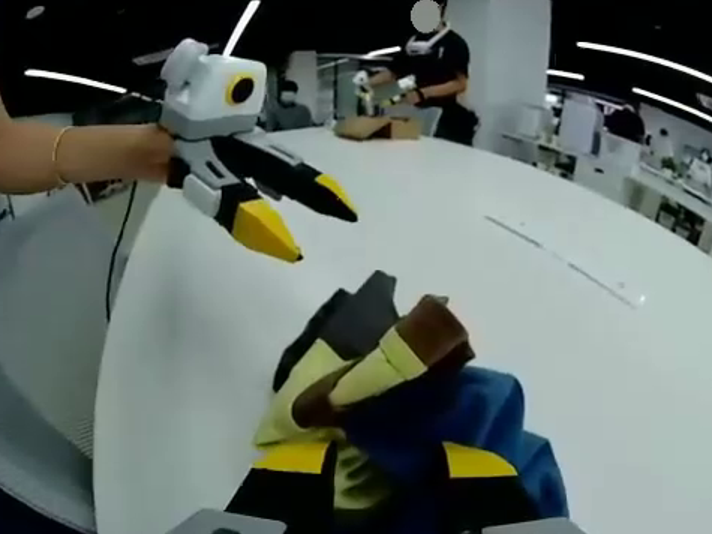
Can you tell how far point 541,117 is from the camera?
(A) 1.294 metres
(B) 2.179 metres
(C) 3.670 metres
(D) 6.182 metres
(B) 2.179 metres

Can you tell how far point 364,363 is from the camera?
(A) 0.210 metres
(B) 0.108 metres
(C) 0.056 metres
(B) 0.108 metres

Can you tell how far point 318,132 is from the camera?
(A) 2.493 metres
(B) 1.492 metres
(B) 1.492 metres

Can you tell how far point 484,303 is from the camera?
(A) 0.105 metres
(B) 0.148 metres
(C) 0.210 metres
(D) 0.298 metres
(D) 0.298 metres

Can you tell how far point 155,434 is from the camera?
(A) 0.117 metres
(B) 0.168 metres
(B) 0.168 metres

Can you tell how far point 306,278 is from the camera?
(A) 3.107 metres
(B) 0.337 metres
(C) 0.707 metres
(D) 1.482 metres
(B) 0.337 metres

